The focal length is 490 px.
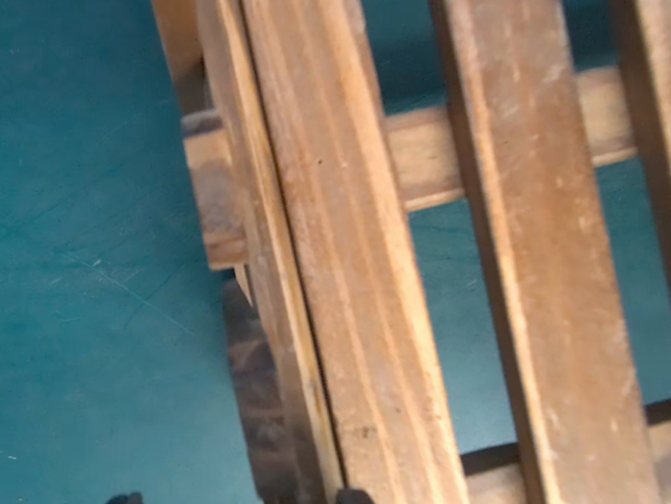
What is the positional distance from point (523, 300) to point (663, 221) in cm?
3.6

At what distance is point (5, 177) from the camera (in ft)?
0.69

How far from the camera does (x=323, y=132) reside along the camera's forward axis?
0.09 m

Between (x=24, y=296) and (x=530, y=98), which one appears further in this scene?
(x=24, y=296)

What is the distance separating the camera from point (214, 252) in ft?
0.26

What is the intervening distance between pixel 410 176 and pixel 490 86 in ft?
0.07

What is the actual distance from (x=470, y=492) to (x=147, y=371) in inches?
6.60

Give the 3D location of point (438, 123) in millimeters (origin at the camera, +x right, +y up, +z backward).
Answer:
(19, 24, -102)

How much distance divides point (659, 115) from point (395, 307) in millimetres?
65

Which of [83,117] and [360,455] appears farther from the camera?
[83,117]

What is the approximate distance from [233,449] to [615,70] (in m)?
0.21

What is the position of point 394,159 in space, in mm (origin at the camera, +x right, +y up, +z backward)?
(10, 17, -96)

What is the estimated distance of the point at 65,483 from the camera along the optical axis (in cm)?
22.3

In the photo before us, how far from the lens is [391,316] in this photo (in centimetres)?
9.1

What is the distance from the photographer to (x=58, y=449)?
0.728 feet

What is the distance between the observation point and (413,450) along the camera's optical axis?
9.6 cm

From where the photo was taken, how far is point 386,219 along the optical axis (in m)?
0.09

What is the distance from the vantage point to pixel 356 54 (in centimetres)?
8.7

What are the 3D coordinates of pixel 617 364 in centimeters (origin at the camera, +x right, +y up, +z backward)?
(5.2, -1.9, -10.7)

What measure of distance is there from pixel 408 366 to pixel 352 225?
25mm

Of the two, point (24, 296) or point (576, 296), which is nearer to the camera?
point (576, 296)
